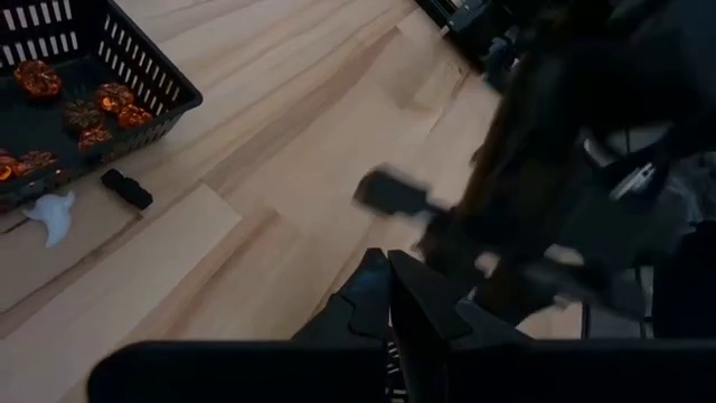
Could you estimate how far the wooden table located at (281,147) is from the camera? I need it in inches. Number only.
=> 13.8
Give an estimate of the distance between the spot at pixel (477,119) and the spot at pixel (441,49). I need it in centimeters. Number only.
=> 14.1
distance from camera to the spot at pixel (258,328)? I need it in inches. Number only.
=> 10.6
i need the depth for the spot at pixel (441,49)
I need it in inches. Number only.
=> 24.4
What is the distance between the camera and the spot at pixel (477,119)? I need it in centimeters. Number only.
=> 58.5
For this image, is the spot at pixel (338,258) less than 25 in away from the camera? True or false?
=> True
